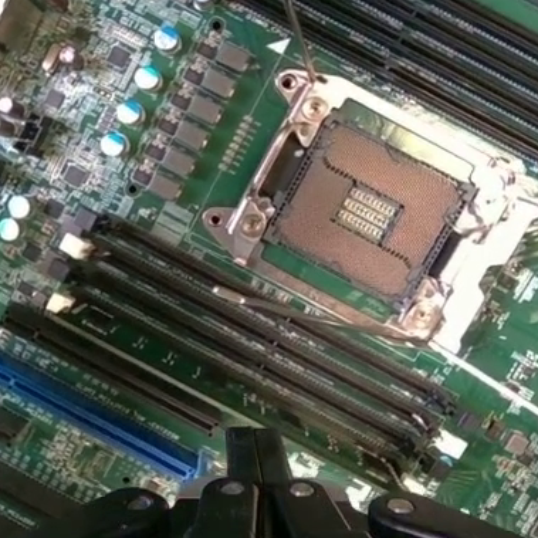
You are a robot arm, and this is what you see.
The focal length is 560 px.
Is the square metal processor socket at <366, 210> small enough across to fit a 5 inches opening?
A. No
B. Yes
B
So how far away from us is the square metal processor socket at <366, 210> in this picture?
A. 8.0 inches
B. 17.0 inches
A
